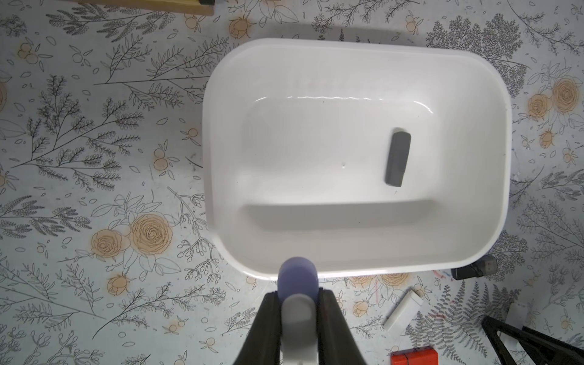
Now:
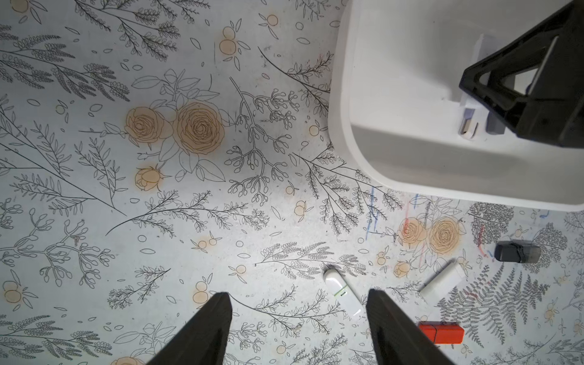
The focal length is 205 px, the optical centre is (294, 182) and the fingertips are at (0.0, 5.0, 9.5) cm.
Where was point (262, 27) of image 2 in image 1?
[186, 140]
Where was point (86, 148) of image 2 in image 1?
[65, 273]
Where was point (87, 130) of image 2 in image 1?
[63, 260]
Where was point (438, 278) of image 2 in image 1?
[397, 309]
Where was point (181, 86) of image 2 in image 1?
[129, 205]
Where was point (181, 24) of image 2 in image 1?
[120, 158]
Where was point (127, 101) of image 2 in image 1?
[90, 228]
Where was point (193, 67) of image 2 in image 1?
[136, 187]
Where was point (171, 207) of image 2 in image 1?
[140, 303]
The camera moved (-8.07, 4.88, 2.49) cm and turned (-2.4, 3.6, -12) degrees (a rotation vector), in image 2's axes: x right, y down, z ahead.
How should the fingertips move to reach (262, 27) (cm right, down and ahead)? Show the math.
Same point in image 1: (186, 140)
Lens distortion: small
With the camera's turn undone = (186, 140) rotated by (2.4, -3.6, 12) degrees = (180, 105)
Disparity in x = 180 − 262 = -82 px
Pixels from centre = 180 − 294 = -114 px
Depth = (focal length × move right − pixels from centre × move ahead) / disparity = (205 × (-8.07) − (-114) × 2.49) / (-82) = (-1654.35 − (-283.86)) / (-82) = -1370.49 / (-82) = 16.7 cm
Right of the camera ≈ -2.6 cm
Down from the camera ≈ -11.8 cm
Offset = (right, down, depth) − fingertips = (-2.6, -11.8, 16.7) − (0.0, 5.0, 9.5) = (-2.6, -16.8, 7.2) cm
Would closing now pinch that exact spot? no
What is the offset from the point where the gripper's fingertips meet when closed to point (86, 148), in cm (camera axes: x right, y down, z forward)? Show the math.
Same point in image 1: (65, 273)
Lens distortion: small, but non-square pixels can throw off triangulation
Depth by eye ≈ 15.5 cm
Right of the camera ≈ -15.7 cm
Down from the camera ≈ -2.4 cm
Offset = (right, down, depth) − fingertips = (-15.7, -2.4, 15.5) − (0.0, 5.0, 9.5) = (-15.7, -7.4, 6.0) cm
Would closing now pinch that exact spot? no
